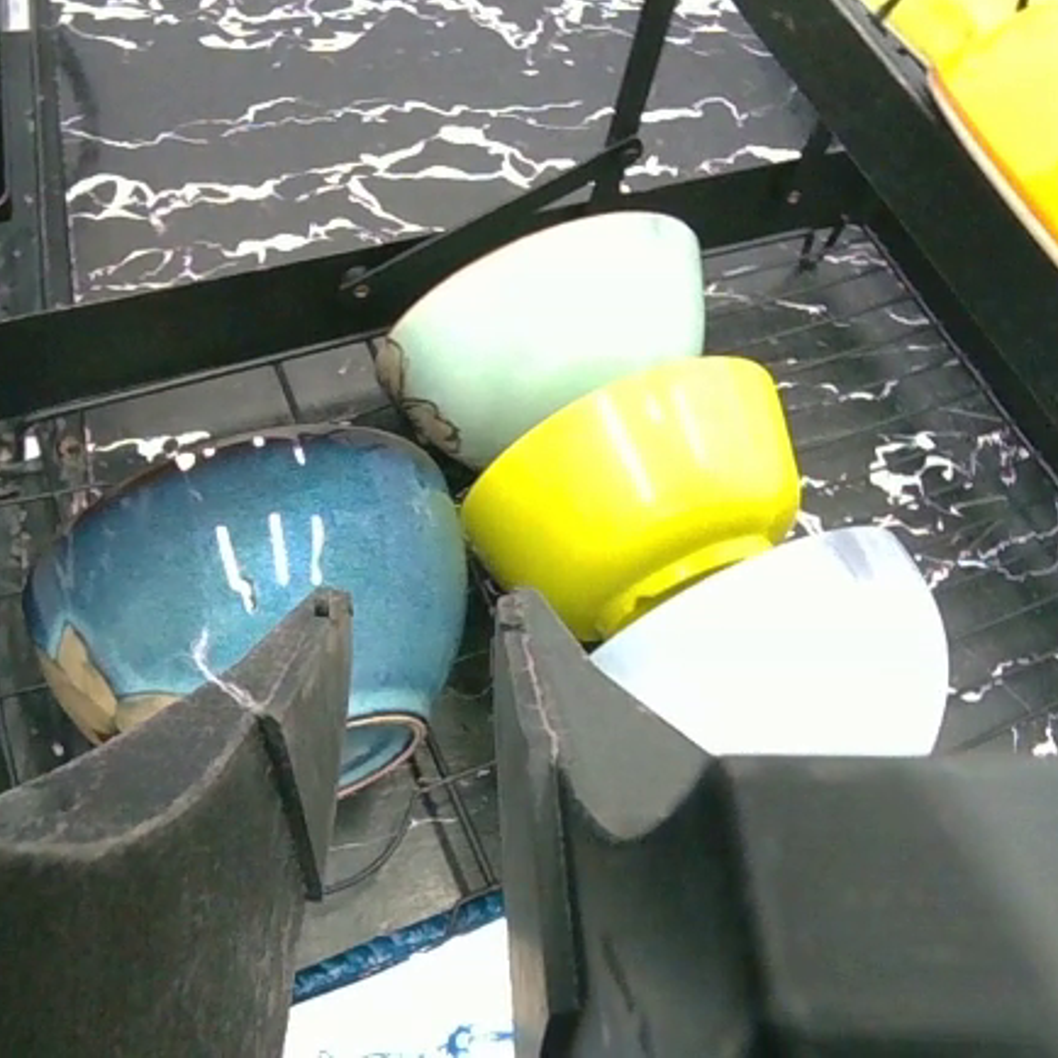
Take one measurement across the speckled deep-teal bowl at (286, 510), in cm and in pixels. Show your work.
Physical size: about 10.5 cm
Opposite edges: (53, 546), (458, 632)
Apparent size = sqrt((458 - 53)^2 + (632 - 546)^2) = 414 px
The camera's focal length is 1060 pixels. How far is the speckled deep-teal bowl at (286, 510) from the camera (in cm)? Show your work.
Depth = focal length * physical size / apparent size = 1060 * 10.5 / 414 = 26.9 cm
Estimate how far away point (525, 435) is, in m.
0.303
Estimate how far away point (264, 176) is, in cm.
48.3
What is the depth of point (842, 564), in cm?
26.8
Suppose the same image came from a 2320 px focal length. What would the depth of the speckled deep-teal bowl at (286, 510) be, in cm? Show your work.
Depth = focal length * physical size / apparent size = 2320 * 10.5 / 414 = 58.8 cm
